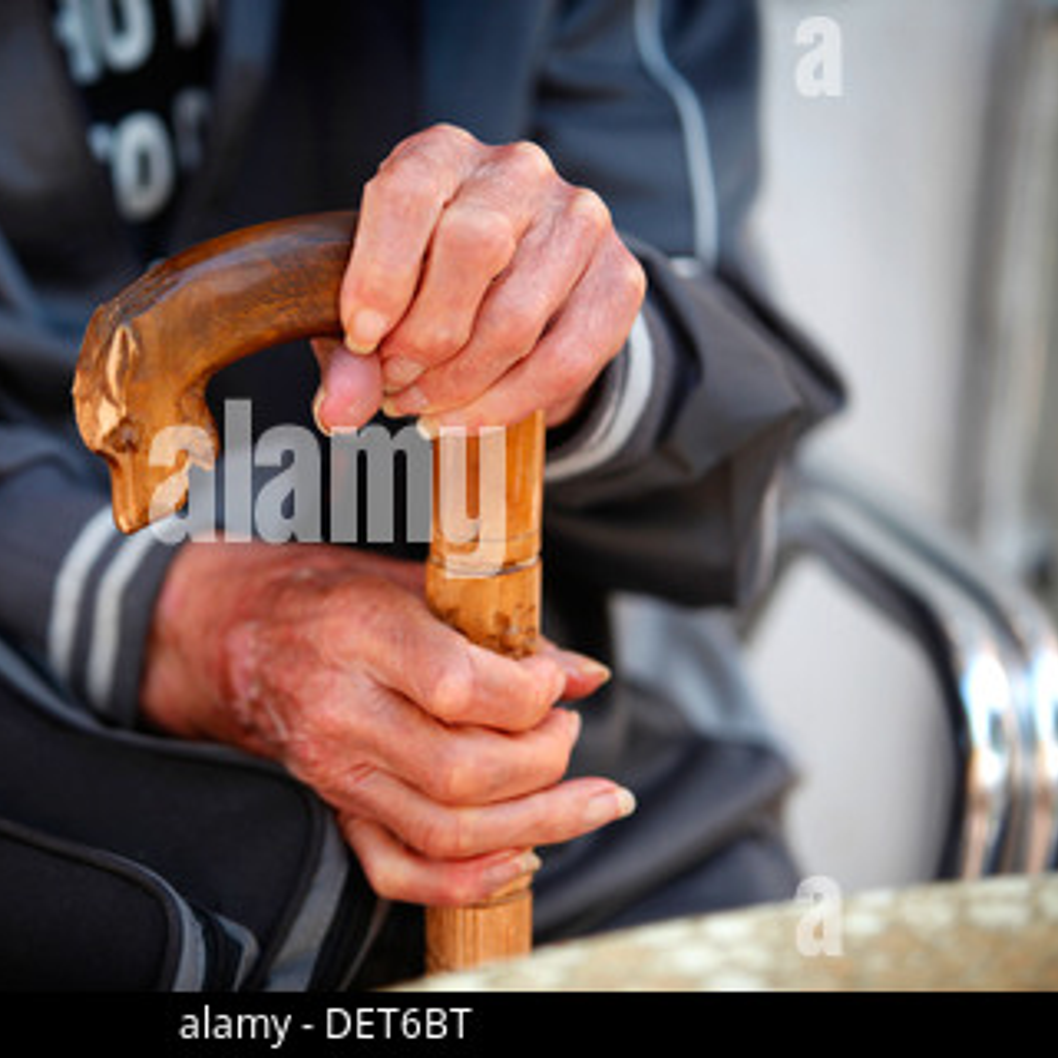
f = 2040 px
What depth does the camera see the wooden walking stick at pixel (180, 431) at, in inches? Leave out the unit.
20.0

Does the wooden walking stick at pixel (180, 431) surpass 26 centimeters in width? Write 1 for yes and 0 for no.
0

